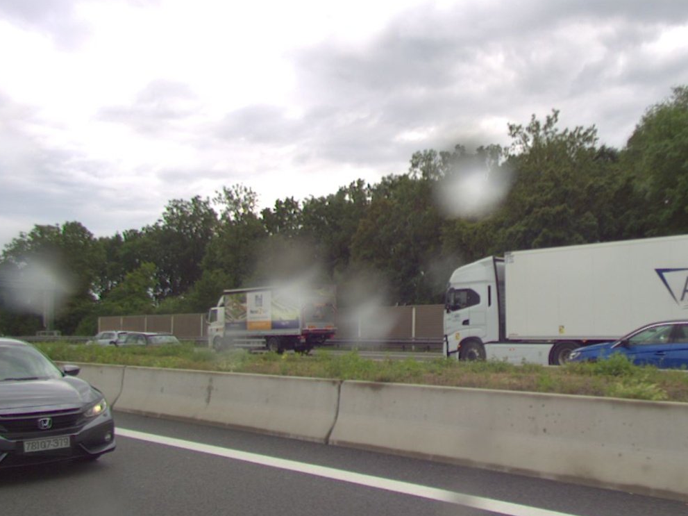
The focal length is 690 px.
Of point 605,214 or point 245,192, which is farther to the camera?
point 245,192

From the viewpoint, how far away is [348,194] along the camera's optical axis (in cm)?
7767

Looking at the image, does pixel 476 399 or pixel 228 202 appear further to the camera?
pixel 228 202

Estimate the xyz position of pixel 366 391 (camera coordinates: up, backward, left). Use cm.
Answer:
(-161, -851, -29)

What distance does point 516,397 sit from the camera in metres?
6.93

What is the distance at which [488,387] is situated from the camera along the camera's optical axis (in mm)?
8385

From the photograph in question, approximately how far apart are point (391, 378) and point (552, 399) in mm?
3815

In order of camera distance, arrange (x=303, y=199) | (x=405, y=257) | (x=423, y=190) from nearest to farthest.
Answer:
1. (x=423, y=190)
2. (x=405, y=257)
3. (x=303, y=199)

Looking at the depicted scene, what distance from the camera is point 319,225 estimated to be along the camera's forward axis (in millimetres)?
78004

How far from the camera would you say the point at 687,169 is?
3431 cm

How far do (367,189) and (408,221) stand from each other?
2035cm

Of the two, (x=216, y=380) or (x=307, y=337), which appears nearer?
(x=216, y=380)

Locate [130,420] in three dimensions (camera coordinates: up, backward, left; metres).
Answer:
(-2.67, -11.91, 3.58)

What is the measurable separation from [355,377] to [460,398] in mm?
2035

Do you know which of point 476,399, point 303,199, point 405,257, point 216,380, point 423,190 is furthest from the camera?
point 303,199

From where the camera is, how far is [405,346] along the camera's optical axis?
1640 inches

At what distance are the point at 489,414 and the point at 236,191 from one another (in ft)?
222

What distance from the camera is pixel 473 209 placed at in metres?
44.0

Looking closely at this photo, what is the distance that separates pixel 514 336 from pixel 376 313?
24.3 m

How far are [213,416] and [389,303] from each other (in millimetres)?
37315

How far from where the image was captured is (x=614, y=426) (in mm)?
6077

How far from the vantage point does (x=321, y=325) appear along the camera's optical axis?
122ft

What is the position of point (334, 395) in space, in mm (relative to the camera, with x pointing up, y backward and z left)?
(-1737, -8948, 104)
